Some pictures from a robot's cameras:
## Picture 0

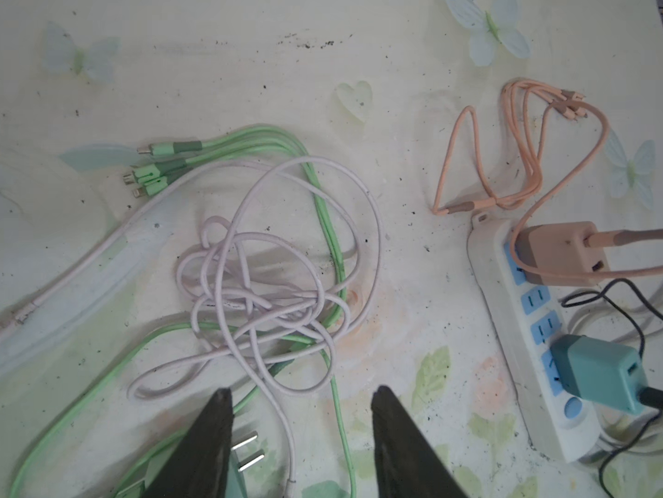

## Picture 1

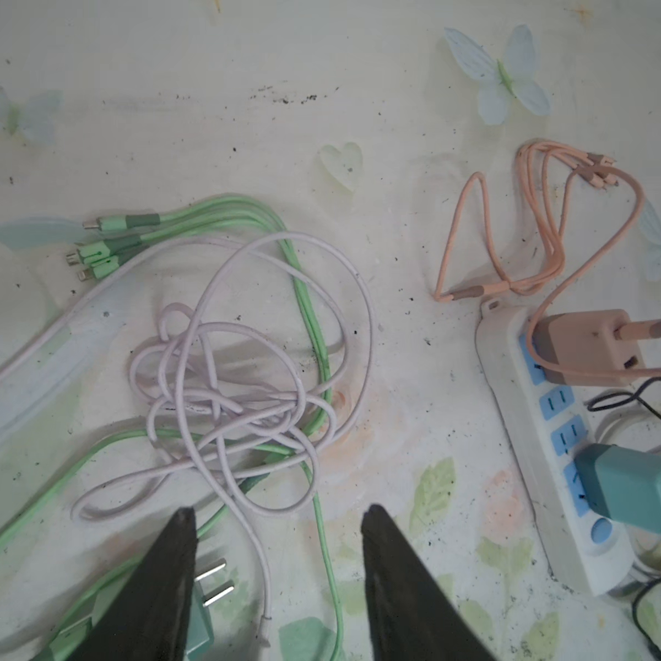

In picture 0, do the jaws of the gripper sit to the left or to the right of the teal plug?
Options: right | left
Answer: left
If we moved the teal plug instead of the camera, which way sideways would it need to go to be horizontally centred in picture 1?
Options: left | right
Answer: left
